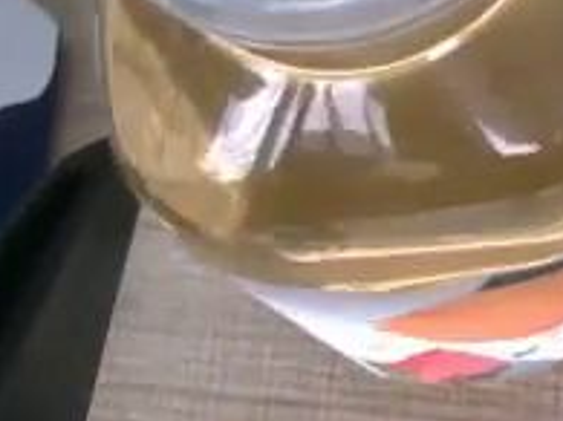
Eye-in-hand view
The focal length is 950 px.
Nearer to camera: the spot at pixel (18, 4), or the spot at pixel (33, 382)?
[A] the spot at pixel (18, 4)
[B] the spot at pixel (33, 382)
[B] the spot at pixel (33, 382)
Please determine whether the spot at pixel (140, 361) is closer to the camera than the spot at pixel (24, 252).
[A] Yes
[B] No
[B] No
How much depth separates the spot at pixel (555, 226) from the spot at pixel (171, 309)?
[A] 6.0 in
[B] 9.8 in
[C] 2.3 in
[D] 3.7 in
[A] 6.0 in
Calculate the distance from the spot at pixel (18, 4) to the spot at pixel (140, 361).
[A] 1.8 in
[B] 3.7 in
[B] 3.7 in
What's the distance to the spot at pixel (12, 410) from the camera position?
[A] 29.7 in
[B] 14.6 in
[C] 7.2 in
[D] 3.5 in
[D] 3.5 in
